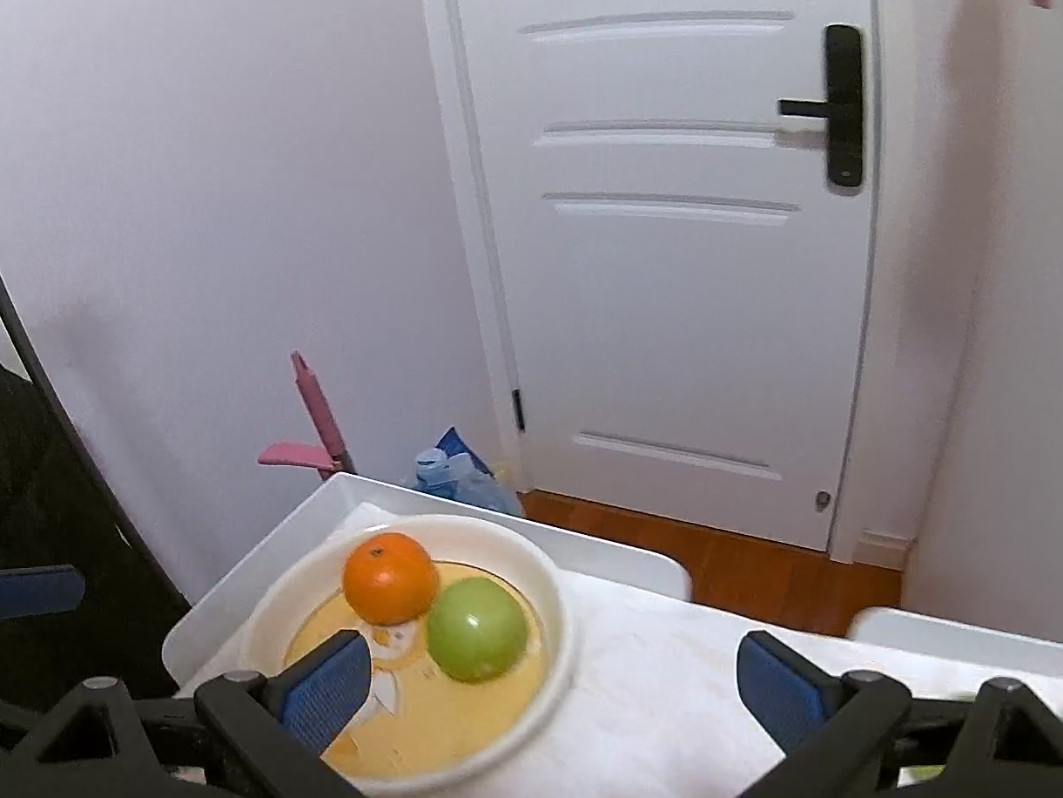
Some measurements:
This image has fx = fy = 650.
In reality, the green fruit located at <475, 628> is five centimetres wide.
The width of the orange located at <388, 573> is six centimetres.
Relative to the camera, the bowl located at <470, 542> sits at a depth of forty-two centimetres.
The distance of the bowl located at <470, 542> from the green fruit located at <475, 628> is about ten centimetres.
